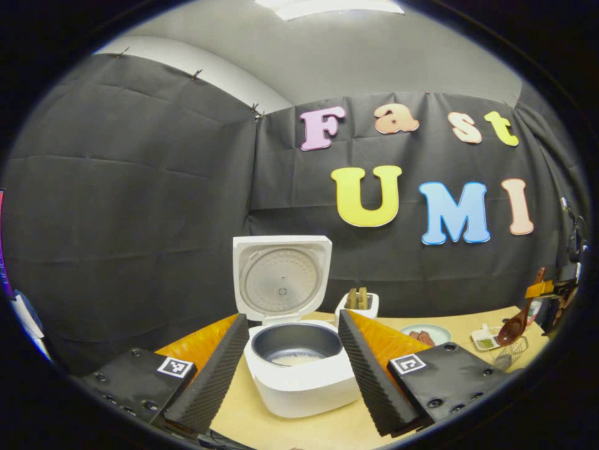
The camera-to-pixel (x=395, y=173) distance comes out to 34 inches.
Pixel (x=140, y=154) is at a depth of 24 inches.
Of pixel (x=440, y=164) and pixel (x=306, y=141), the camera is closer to pixel (x=440, y=164).
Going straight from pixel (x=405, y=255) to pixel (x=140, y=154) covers 51 inches.
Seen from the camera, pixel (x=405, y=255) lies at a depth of 32 inches.
